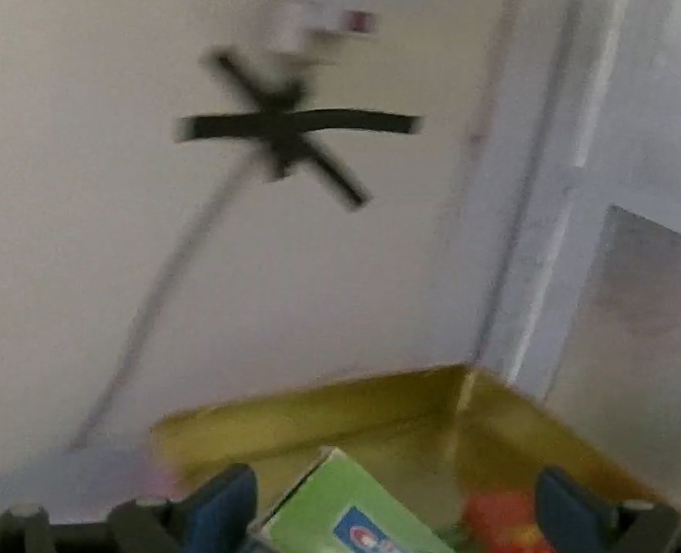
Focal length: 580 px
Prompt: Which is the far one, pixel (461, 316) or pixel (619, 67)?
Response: pixel (461, 316)

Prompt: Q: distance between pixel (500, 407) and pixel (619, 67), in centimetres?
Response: 36.5

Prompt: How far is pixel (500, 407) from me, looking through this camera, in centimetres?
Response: 48.3

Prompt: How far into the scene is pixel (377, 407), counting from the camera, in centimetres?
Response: 47.2

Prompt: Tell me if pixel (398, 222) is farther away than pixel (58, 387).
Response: Yes.

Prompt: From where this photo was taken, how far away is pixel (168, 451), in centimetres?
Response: 35.9

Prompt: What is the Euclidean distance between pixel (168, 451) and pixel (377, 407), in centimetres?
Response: 18.5

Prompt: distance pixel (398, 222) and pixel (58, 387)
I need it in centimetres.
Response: 35.4

